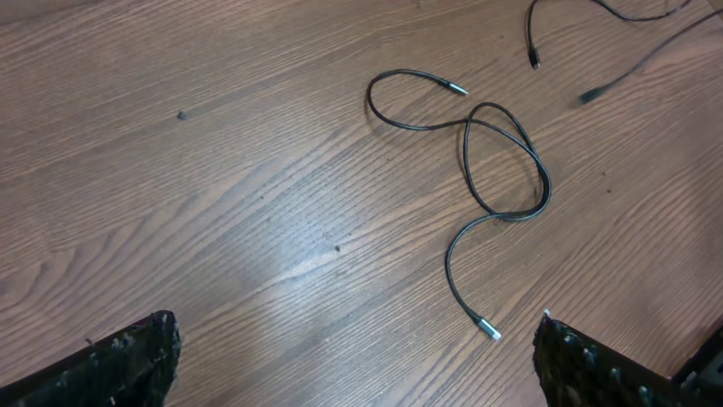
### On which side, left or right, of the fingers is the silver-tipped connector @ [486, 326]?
right

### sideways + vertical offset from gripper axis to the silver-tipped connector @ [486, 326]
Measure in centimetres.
right: 14.5 cm; down: 24.6 cm

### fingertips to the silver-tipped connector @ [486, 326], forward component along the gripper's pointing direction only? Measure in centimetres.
25.2 cm

